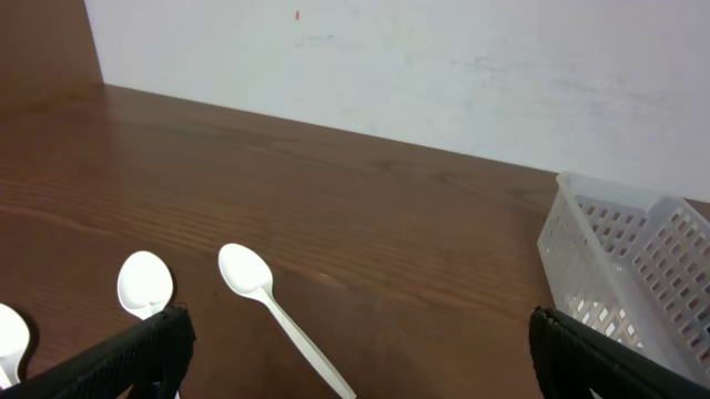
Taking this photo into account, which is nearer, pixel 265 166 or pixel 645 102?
pixel 265 166

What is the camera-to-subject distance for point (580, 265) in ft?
0.986

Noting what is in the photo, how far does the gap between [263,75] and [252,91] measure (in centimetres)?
3.5

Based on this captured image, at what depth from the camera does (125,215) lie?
1.171 ft

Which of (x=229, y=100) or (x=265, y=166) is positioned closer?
(x=265, y=166)

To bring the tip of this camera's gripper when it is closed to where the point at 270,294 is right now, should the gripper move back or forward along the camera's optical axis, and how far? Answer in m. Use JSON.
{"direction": "forward", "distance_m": 0.204}

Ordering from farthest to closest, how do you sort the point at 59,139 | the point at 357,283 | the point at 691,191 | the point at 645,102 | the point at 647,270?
1. the point at 691,191
2. the point at 645,102
3. the point at 59,139
4. the point at 647,270
5. the point at 357,283

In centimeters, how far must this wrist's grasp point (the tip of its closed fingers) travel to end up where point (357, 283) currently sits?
23.6

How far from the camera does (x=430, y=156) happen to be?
0.574 meters

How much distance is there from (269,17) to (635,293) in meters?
0.583

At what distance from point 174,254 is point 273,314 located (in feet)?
0.373

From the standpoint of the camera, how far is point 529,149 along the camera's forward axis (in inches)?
22.55

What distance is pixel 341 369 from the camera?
0.256m

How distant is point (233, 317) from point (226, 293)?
0.086 ft

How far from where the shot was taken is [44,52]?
0.539 metres

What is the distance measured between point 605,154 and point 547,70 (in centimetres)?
17.1

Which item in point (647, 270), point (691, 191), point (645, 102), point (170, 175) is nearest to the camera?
point (647, 270)

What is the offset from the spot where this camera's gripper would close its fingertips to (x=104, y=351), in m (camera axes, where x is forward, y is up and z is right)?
(-0.028, 0.005, -0.047)

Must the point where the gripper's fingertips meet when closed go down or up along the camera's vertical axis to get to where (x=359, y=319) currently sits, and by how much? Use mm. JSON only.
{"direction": "down", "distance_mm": 64}

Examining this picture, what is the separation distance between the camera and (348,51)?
0.541 metres

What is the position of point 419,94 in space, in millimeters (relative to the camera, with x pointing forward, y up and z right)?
(556, 163, 97)

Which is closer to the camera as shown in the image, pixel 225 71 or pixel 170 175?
pixel 170 175

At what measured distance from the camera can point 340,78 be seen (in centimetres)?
56.4

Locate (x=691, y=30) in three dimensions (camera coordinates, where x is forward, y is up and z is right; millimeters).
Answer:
(459, 218, 429)

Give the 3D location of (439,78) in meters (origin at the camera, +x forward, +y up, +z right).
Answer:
(0.538, 0.183, 0.124)

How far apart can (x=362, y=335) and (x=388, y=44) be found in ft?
1.363

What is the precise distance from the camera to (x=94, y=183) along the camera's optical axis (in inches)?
15.53
